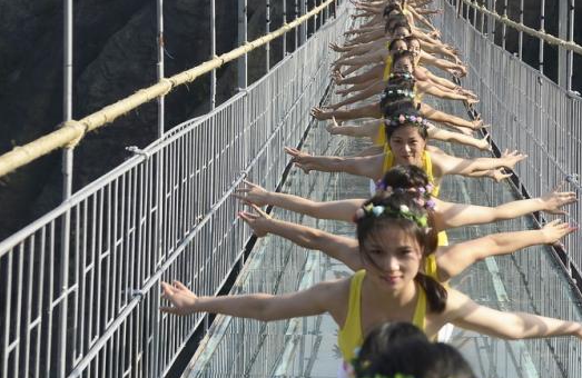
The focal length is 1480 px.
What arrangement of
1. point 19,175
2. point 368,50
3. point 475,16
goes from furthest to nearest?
point 19,175 → point 475,16 → point 368,50

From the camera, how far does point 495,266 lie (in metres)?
8.94

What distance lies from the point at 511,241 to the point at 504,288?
215 centimetres

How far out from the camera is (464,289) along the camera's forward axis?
329 inches

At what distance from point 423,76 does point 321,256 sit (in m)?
4.76

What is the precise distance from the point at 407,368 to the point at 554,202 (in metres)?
4.47

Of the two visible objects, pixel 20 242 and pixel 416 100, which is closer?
pixel 20 242

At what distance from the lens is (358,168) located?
859 centimetres

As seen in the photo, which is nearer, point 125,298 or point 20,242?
point 20,242

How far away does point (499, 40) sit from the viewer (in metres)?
51.3

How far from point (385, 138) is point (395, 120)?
1.33 meters

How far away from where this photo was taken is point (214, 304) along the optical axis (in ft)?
15.7

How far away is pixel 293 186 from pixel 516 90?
2457 mm

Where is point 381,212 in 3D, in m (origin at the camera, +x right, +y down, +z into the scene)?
(0.28, 0.08, 4.66)

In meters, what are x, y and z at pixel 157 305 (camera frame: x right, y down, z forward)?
(-0.53, 0.46, 5.96)

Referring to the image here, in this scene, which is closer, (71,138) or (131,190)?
(71,138)

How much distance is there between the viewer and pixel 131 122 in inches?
2121

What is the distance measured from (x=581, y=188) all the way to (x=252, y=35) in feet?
151

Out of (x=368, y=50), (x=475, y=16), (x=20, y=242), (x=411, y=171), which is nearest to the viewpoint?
(x=20, y=242)

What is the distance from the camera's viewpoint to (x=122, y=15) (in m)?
59.2

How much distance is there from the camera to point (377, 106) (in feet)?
37.7

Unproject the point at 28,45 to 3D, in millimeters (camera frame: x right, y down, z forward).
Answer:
(-10445, -5747, 59407)

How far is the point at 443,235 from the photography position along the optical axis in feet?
24.6
